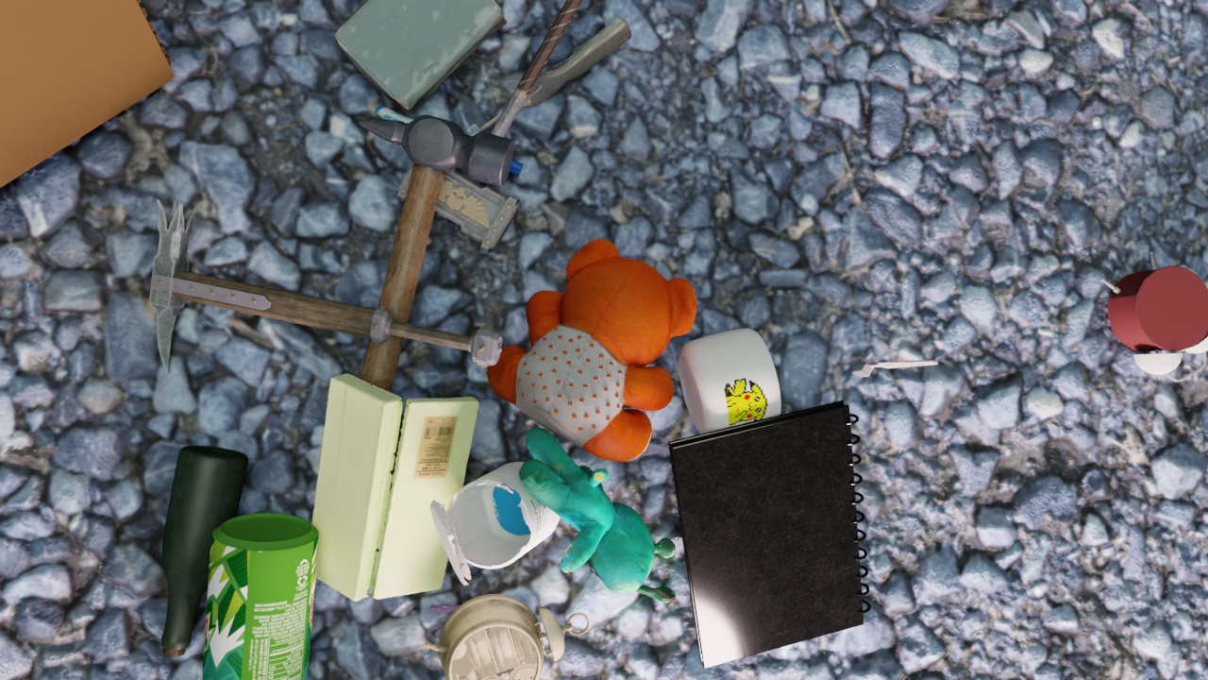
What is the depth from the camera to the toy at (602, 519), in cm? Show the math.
Edge pixels: (525, 438), (673, 598)
Actual span parallel to the image plane ≈ 18.7 cm
Span in the image = √((673 − 525)² + (598 − 438)²) = 218 px
Focal length ≈ 870 px
Distance from the camera = focal length × actual span / span in the image = 870 × 18.7 / 218 = 74.6 cm
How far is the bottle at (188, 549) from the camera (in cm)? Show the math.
Edge pixels: (217, 447), (171, 657)
Actual span parallel to the image plane ≈ 18.2 cm
Span in the image = √((217 − 171)² + (657 − 447)²) = 215 px
Distance from the camera = focal length × actual span / span in the image = 870 × 18.2 / 215 = 73.6 cm
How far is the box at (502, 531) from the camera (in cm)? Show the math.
Edge pixels: (450, 563), (553, 511)
Actual span parallel to the image plane ≈ 9.6 cm
Span in the image = √((553 − 450)² + (563 − 511)²) = 115 px
Distance from the camera = focal length × actual span / span in the image = 870 × 9.6 / 115 = 72.6 cm
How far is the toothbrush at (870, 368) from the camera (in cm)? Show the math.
Edge pixels: (854, 369), (937, 365)
Actual span parallel to the image plane ≈ 7.2 cm
Span in the image = √((937 − 854)² + (369 − 365)²) = 83 px
Distance from the camera = focal length × actual span / span in the image = 870 × 7.2 / 83 = 75.5 cm
